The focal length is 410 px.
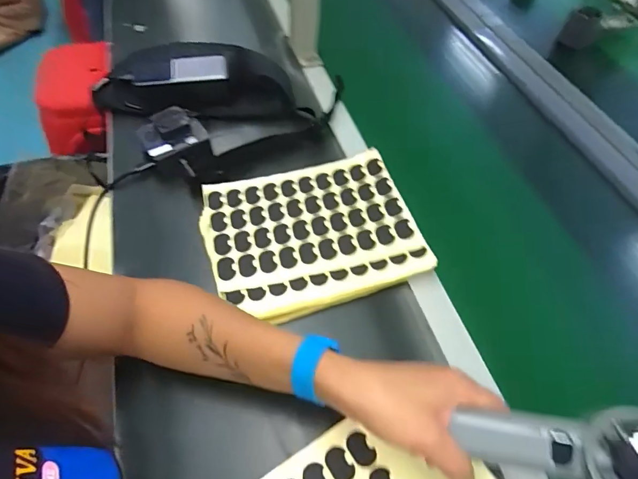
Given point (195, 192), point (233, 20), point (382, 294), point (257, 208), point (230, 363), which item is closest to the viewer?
point (230, 363)

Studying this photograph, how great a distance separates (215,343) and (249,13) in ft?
3.218

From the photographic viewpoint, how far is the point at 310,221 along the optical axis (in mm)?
478

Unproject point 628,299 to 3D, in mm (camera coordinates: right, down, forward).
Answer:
(425, 83, 575)

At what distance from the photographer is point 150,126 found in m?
0.546

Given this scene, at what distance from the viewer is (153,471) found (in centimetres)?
33.3

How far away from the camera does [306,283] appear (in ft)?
1.415

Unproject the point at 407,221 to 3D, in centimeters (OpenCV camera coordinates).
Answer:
(9.9, -2.1, 46.7)

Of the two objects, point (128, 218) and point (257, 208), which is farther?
point (128, 218)

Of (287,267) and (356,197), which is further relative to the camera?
(356,197)

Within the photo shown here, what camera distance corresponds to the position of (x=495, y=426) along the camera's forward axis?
0.907 ft

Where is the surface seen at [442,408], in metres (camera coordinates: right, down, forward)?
(0.082, 0.111, 0.275)

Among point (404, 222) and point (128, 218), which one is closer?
point (404, 222)

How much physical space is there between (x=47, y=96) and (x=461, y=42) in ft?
4.031

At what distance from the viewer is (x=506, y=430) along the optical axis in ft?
0.895

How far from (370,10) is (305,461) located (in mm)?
1099

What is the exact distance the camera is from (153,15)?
126.7cm

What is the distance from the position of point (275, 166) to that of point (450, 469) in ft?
1.276

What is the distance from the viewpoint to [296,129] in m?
0.587

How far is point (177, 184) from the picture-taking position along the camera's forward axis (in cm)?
54.0

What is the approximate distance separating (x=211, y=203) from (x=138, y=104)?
0.799 ft

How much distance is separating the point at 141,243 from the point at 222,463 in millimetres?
339

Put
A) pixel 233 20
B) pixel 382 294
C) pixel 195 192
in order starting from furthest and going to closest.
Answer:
pixel 233 20 → pixel 195 192 → pixel 382 294
